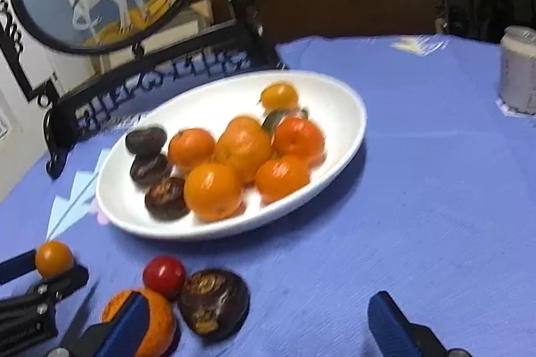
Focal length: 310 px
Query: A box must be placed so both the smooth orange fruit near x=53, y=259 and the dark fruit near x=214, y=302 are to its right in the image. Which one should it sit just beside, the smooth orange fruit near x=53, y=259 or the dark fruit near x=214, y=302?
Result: The smooth orange fruit
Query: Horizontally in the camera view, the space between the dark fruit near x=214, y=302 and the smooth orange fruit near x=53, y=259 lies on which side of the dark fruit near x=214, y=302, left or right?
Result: Left
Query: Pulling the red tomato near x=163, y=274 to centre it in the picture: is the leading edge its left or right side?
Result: Right
